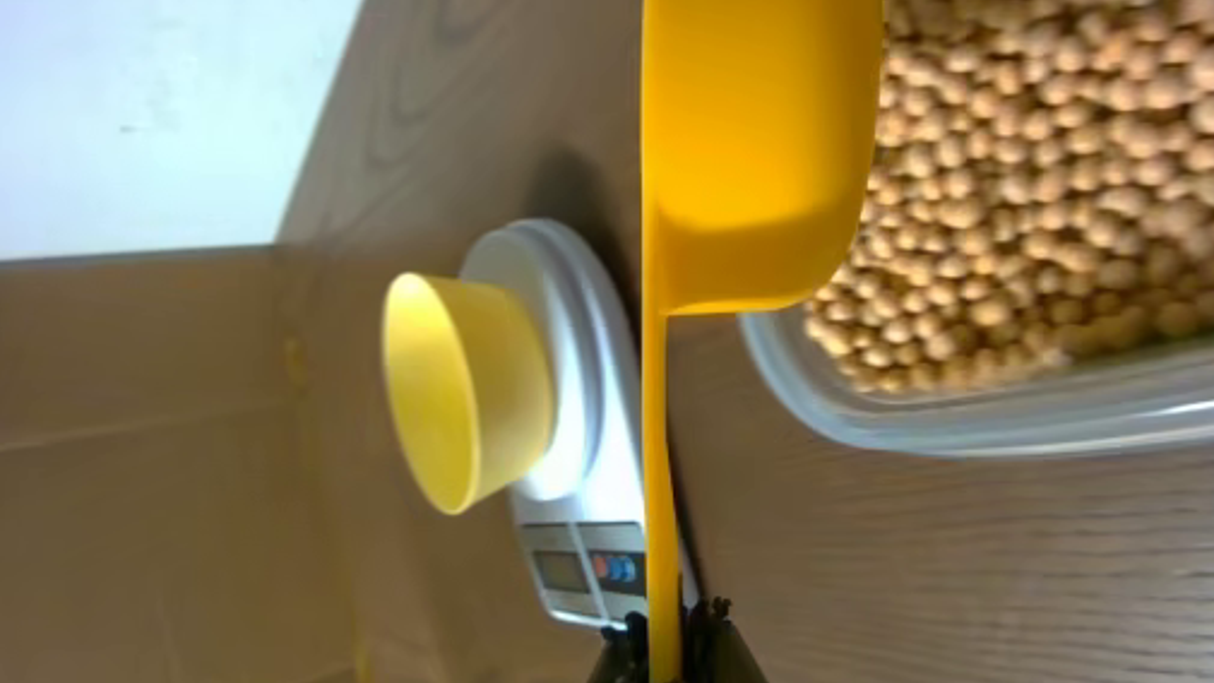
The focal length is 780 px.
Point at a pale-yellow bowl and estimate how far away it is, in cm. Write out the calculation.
Pixel: (462, 352)
Edge pixels: (451, 279), (487, 495)
Size in the image = sqrt((487 - 451)**2 + (495 - 279)**2) = 219 px
Real size ~ 10.1 cm
Depth = focal length * real size / size in the image = 780 * 10.1 / 219 = 36.0 cm
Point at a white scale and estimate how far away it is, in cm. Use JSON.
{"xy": [575, 499], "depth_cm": 40.4}
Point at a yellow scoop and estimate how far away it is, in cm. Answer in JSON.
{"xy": [763, 49], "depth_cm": 9.9}
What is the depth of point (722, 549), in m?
0.35
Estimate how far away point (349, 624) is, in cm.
107.2
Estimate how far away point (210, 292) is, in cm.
103.8
